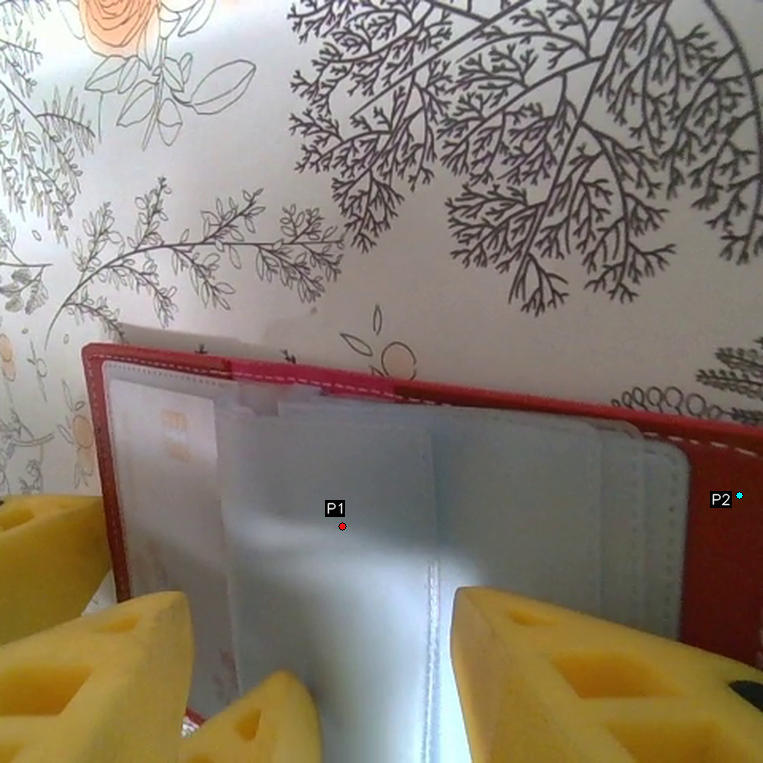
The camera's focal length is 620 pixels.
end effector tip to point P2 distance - 2 in
